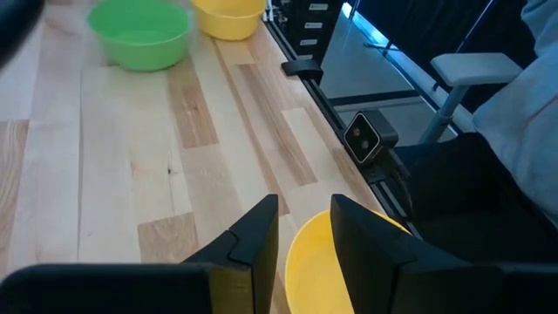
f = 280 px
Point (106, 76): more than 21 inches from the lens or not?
no
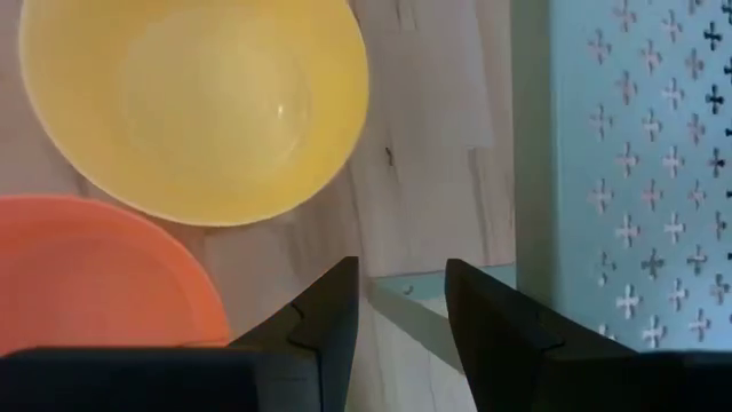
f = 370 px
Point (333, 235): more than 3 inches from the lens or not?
yes
